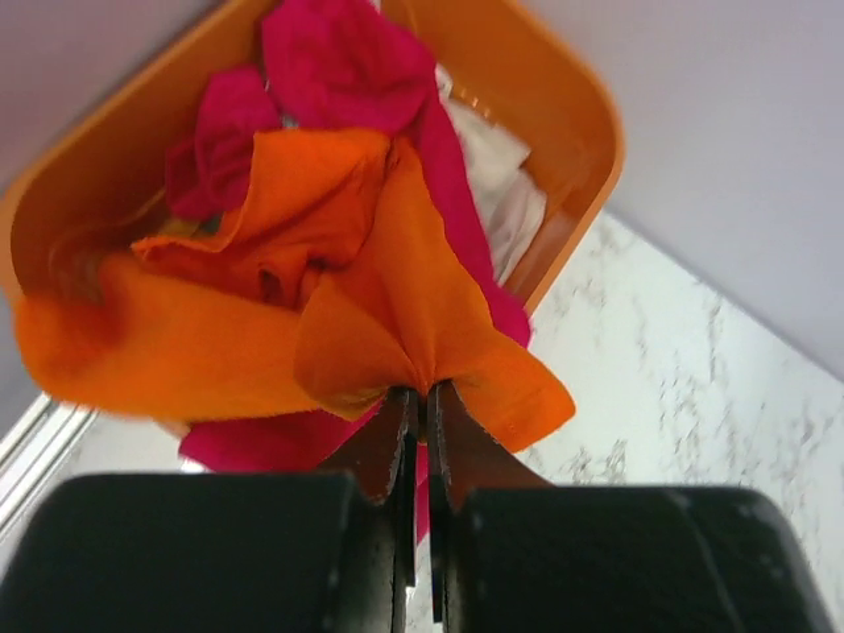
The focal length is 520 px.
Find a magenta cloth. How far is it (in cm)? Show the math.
Location: (206, 168)
Endpoints: (186, 218), (255, 68)
Size in pixels = sqrt((255 - 186)^2 + (218 - 68)^2) = 165 px
Physical size ≈ 12.5 cm
Depth = focal length * physical size / size in pixels = 520 * 12.5 / 165 = 39.4 cm
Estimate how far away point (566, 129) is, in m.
0.439
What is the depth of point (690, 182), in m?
0.498
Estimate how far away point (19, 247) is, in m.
0.267
